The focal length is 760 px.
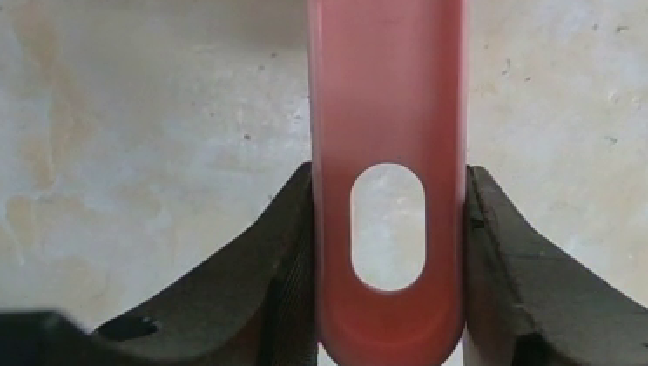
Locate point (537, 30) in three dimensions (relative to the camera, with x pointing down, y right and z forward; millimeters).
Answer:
(-37, 52, 175)

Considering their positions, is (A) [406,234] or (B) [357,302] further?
(A) [406,234]

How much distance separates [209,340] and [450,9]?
0.232 ft

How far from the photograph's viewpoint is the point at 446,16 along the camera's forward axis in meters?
0.120

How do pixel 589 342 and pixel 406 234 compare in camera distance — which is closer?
pixel 589 342

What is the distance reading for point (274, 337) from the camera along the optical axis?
0.080 meters

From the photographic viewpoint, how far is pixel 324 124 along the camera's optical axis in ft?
0.420

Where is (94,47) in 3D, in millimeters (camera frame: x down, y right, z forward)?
(-31, -52, 176)

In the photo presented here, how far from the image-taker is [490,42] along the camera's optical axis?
0.177 m

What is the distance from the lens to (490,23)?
174 millimetres

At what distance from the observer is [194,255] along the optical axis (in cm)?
20.7

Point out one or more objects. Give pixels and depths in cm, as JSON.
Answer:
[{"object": "pink plastic dustpan", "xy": [385, 20], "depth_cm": 12.2}]

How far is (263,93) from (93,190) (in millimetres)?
50

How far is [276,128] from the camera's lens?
0.616 feet

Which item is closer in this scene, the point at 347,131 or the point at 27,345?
the point at 27,345

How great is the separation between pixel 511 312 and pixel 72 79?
0.433ft

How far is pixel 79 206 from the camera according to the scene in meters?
0.198

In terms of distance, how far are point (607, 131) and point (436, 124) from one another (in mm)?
84
